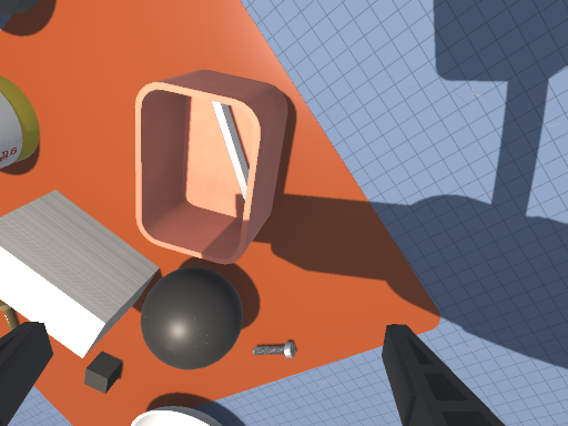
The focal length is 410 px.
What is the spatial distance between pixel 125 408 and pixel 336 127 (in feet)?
1.13

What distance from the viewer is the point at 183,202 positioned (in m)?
0.27

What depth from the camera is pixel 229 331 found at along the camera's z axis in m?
0.26

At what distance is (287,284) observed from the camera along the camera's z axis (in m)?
0.29

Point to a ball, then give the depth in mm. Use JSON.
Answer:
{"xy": [191, 317], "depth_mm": 245}

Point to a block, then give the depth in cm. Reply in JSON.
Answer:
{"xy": [68, 271], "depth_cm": 26.5}

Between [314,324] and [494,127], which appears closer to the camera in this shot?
[494,127]

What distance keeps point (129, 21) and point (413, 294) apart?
23.8 cm

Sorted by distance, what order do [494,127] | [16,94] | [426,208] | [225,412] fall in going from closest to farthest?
1. [494,127]
2. [426,208]
3. [16,94]
4. [225,412]

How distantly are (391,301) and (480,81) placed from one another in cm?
14.3

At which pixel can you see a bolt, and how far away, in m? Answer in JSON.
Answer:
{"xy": [276, 350], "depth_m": 0.306}

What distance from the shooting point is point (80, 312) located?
0.844 feet

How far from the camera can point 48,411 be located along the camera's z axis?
44.0 centimetres

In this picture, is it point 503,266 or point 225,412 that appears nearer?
point 503,266

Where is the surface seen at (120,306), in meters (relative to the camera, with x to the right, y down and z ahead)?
(-0.107, 0.061, 0.270)

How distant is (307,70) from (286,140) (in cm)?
4.1

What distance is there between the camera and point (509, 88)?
0.20m

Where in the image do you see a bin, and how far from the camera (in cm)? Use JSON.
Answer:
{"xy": [200, 165], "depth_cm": 26.2}

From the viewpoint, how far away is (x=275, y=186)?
0.26m

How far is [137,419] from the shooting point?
14.19 inches

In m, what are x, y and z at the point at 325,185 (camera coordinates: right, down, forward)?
(0.025, -0.016, 0.249)
